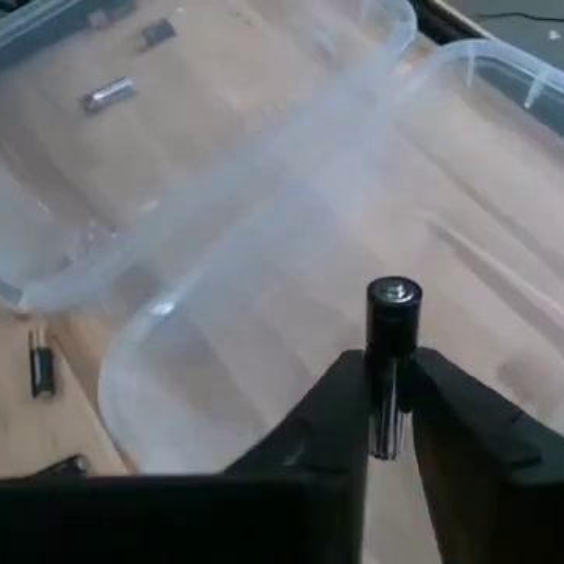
The hand-frame displacement from the fingertips to the dark battery near <394, 320> is 0.001 m to the left, 0.015 m up and 0.008 m back.
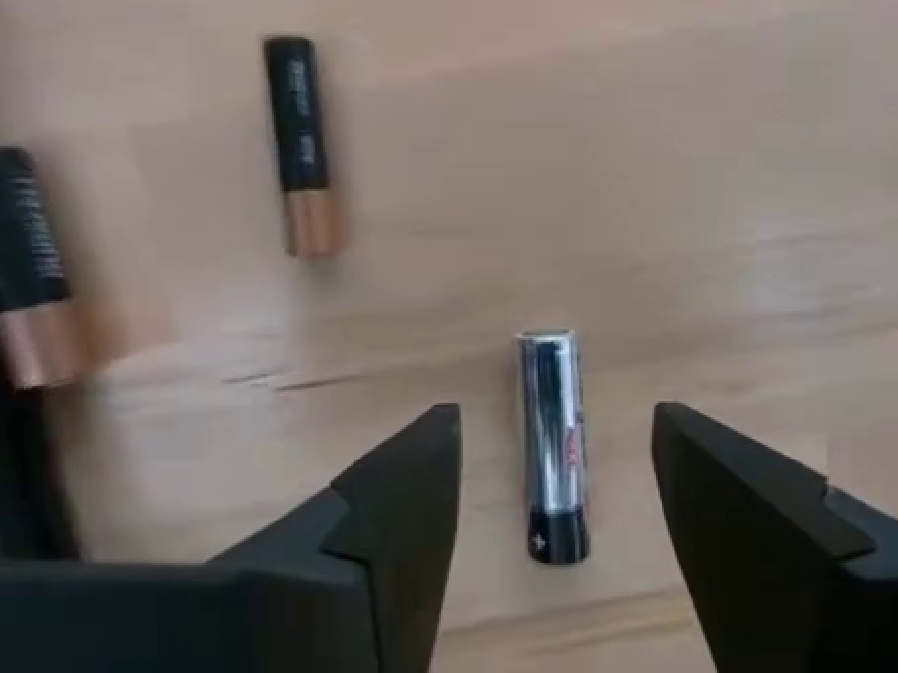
The hand-frame displacement from the fingertips to the silvery battery is 0.002 m to the left, 0.014 m down and 0.020 m forward.
